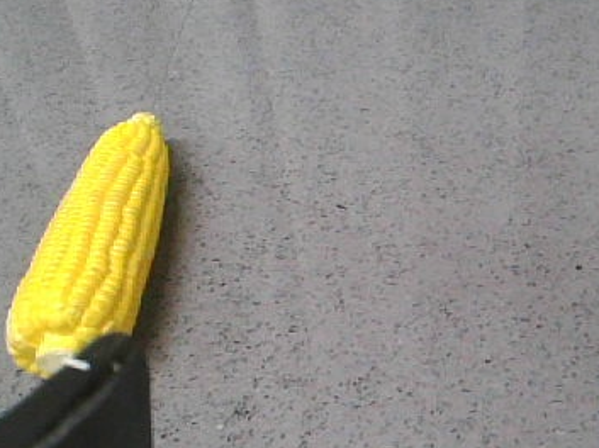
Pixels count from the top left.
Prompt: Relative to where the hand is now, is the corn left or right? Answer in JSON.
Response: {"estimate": "left"}

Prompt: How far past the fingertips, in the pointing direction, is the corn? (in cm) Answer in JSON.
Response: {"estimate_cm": 22.8}

